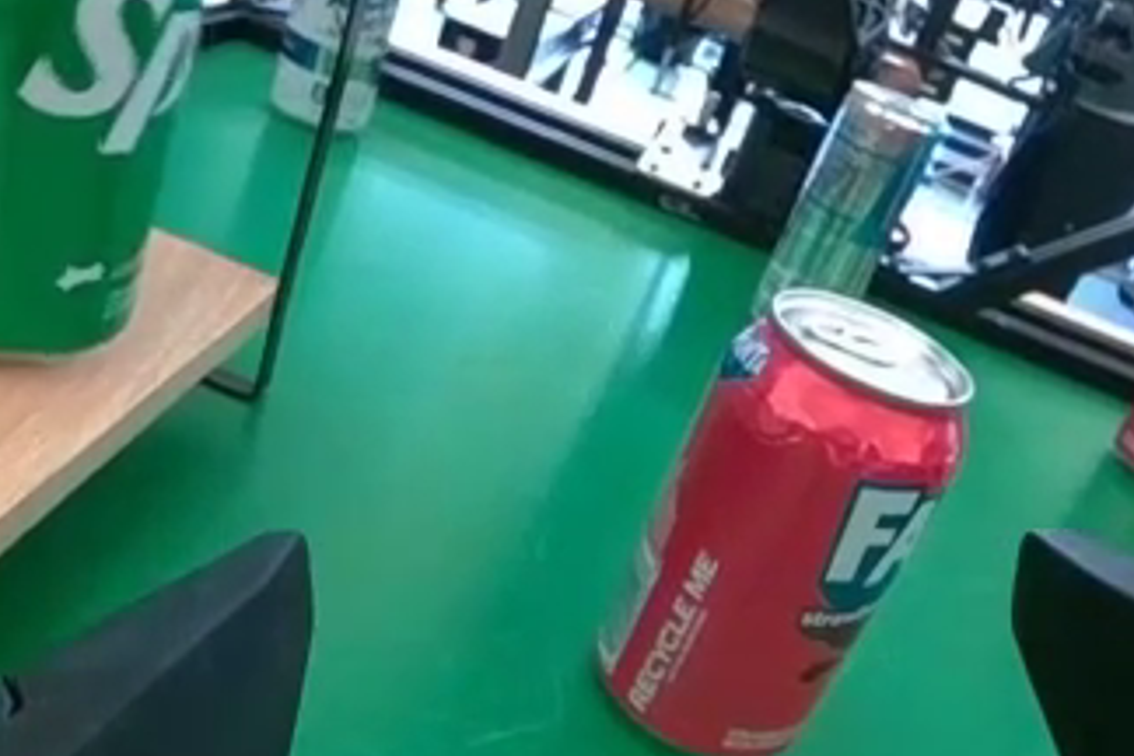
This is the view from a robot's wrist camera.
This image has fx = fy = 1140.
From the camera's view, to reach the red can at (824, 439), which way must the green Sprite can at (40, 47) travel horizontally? right
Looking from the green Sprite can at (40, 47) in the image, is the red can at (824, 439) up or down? down
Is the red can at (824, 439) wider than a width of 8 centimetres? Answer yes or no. no
